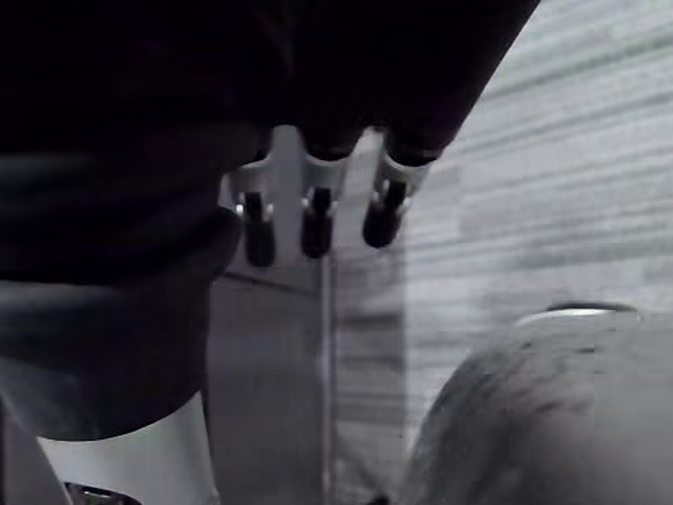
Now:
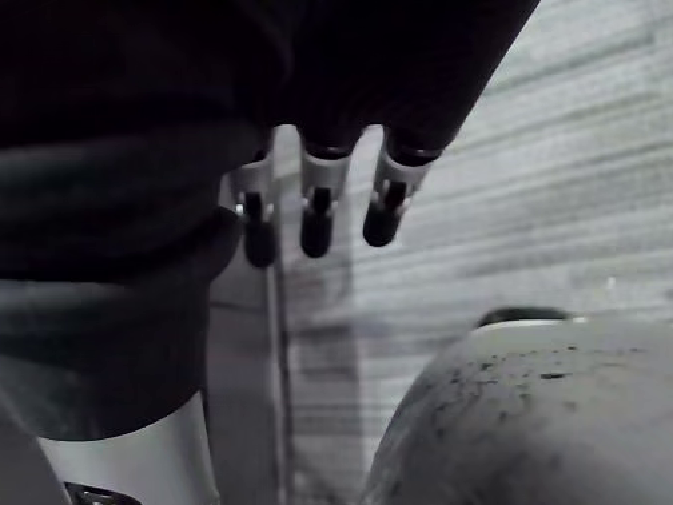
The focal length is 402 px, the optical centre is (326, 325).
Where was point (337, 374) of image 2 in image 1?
[382, 363]
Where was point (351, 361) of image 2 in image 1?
[399, 351]
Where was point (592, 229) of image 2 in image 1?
[671, 221]
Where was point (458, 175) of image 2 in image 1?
[524, 161]
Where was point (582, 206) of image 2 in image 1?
[662, 196]
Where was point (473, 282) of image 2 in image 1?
[534, 274]
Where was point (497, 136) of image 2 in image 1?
[570, 120]
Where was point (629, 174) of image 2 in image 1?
out of view
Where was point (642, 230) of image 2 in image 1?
out of view
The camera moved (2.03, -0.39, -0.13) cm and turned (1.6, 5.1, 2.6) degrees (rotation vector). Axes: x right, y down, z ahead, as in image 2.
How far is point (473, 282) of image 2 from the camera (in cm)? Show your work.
In image 1: (534, 274)
Lens distortion: small
Corrected for the turn = (534, 274) rotated by (-1.6, -5.1, -2.6) degrees = (488, 279)
Parallax in x = 488 − 473 = 15 px
Pixels from centre = 488 − 326 = 162 px
Depth = (focal length × move right − pixels from centre × move ahead) ÷ parallax = (402 × 2.03 − 162 × (-0.13)) ÷ 15 = (816.06 − (-21.06)) ÷ 15 = 837.12 ÷ 15 = 55.8 cm
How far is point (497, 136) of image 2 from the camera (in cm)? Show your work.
In image 1: (570, 120)
Lens distortion: small
Corrected for the turn = (570, 120) rotated by (-1.6, -5.1, -2.6) degrees = (512, 134)
Parallax in x = 512 − 497 = 15 px
Pixels from centre = 512 − 326 = 186 px
Depth = (focal length × move right − pixels from centre × move ahead) ÷ parallax = (402 × 2.03 − 186 × (-0.13)) ÷ 15 = (816.06 − (-24.18)) ÷ 15 = 840.24 ÷ 15 = 56.0 cm
